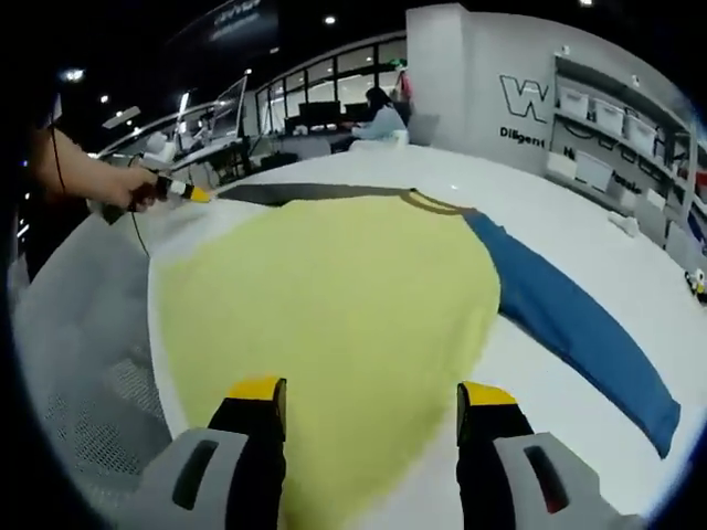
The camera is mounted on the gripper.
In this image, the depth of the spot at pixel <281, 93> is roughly 443.9 centimetres.
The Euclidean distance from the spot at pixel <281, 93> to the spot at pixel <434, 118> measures 511.6 centimetres.
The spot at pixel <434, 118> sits 182.7 centimetres from the camera.
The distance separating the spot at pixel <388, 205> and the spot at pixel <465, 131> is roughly 247.7 centimetres.
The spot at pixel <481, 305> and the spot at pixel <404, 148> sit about 97.4 centimetres from each other.
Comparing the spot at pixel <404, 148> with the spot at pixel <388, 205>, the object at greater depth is the spot at pixel <404, 148>.
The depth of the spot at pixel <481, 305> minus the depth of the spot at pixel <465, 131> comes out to -185.2 centimetres.
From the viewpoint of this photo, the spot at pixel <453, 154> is 89.7 centimetres away.
